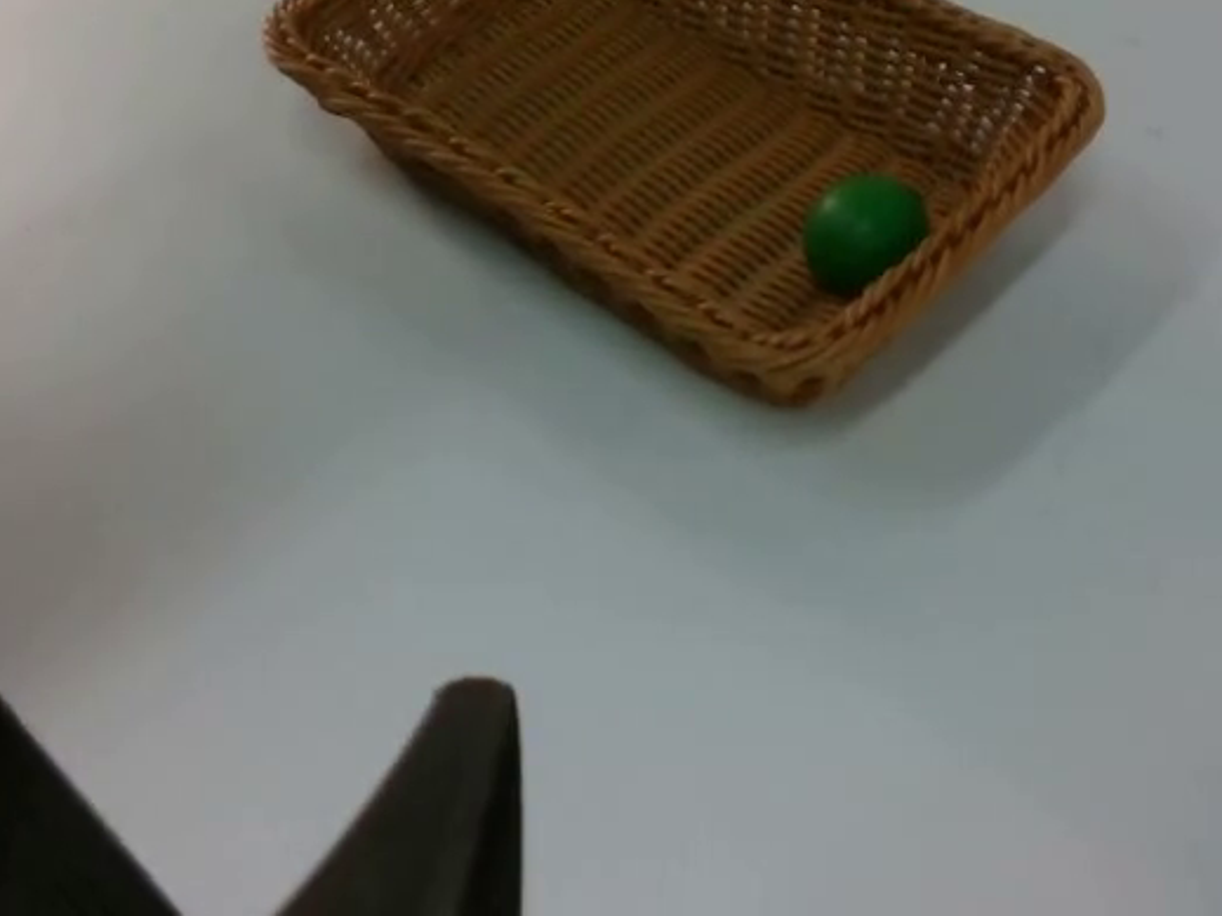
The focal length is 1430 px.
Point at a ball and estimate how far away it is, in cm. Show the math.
Position in the image: (867, 229)
Endpoints: (809, 267), (912, 188)
Size in the image = √((912 - 809)² + (267 - 188)²) = 130 px
Real size ≈ 4.5 cm
Depth = focal length · real size / size in the image = 1430 · 4.5 / 130 = 49.5 cm
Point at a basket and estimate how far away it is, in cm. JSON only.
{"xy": [514, 201], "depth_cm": 50.7}
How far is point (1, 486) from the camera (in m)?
0.497
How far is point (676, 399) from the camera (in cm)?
51.4
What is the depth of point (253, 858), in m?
0.406
